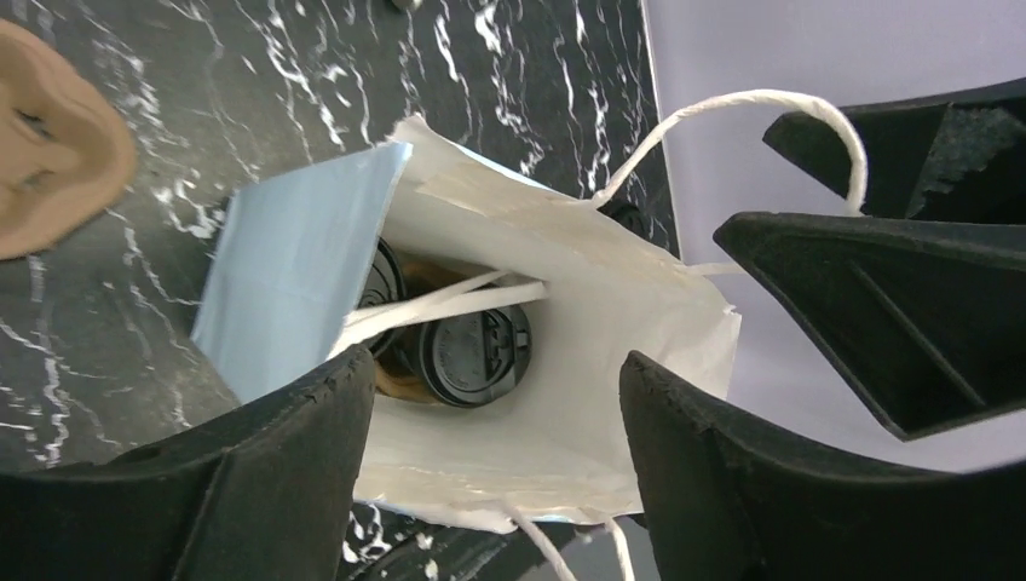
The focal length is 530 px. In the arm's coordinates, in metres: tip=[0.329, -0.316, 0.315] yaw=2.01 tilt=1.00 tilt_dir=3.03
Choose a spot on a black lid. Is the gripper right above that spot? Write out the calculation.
Black lid: pixel (472, 354)
Spot straight below the gripper: (242, 295)
Offset right in the image ~ 0.117 m
Offset up in the image ~ -0.038 m
Image right, in the arm's axes = (cos(yaw), sin(yaw)) = (cos(2.01), sin(2.01)) = (-0.425, 0.905)
Image up, in the arm's axes = (-sin(yaw), cos(yaw)) = (-0.905, -0.425)
Move = offset right * image right + offset up * image up = 0.117 * (-0.425, 0.905) + (-0.038) * (-0.905, -0.425) = (-0.015, 0.122) m
Target = tip + move = (0.329, -0.316) + (-0.015, 0.122) = (0.314, -0.194) m
Length of the move = sqrt((-0.015)**2 + 0.122**2) = 0.123 m
Lined up (within 0.02 m)? 0.123 >= 0.02, so no
